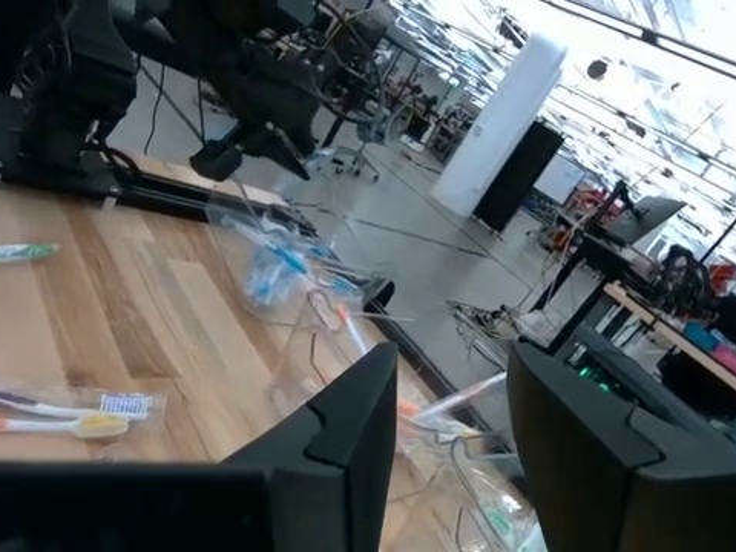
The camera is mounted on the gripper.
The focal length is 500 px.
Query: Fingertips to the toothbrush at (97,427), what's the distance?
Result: 32.3 cm
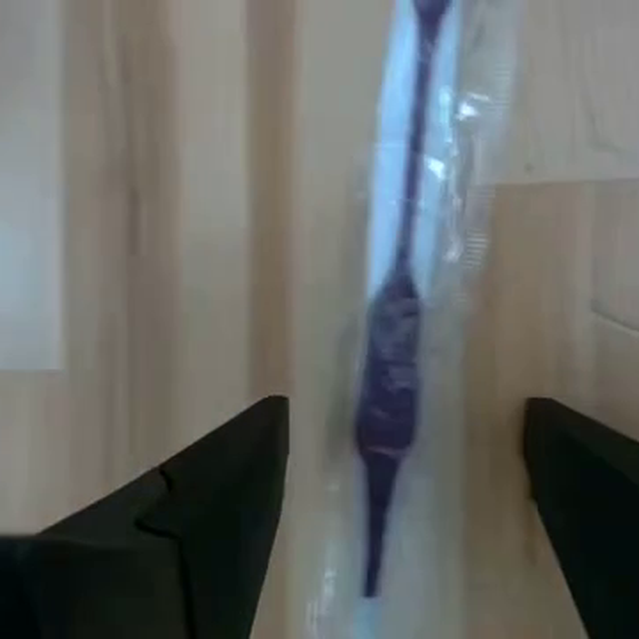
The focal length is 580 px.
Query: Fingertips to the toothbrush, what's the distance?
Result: 6.6 cm
